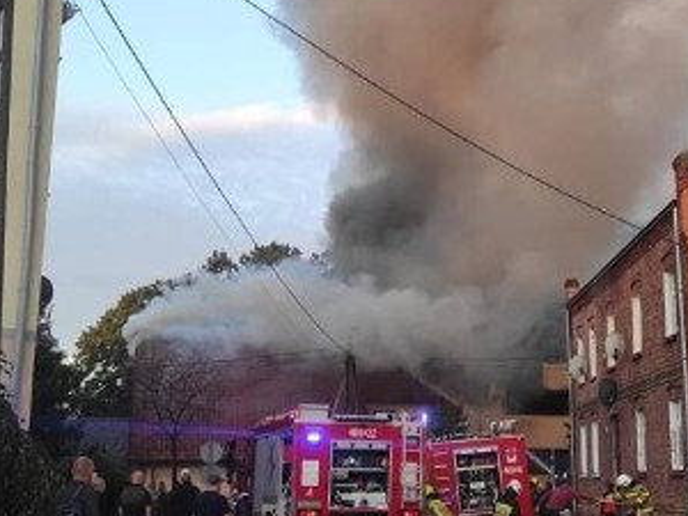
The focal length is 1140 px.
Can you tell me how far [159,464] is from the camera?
39.6 m

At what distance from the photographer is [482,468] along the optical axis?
19.8 m

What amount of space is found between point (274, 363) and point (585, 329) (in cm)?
1214

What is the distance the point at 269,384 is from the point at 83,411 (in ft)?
22.5

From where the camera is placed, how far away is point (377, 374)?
120 ft

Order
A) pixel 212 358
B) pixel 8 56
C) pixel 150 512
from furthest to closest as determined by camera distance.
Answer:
pixel 212 358, pixel 150 512, pixel 8 56

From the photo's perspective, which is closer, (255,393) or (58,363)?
(58,363)

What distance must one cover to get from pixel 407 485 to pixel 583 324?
1363cm

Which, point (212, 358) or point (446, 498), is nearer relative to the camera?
point (446, 498)

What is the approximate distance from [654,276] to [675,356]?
198cm

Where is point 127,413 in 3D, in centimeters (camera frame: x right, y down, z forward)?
(-718, 521, 3891)

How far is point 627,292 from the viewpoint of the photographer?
933 inches

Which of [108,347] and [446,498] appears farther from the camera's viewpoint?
[108,347]

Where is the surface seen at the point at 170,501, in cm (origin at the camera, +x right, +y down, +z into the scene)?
(-196, 278, 1327)

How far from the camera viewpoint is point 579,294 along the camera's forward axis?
98.0 feet

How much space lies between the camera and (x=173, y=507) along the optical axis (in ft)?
42.8

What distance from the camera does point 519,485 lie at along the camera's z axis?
64.7 ft

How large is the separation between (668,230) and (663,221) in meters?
0.33

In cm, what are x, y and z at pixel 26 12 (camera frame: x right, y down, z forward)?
(-379, -295, 1415)

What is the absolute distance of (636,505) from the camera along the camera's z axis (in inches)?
715

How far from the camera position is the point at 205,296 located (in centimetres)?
3292

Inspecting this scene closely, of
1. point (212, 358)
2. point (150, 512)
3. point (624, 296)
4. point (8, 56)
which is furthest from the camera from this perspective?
point (212, 358)

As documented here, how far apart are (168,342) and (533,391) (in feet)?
42.8
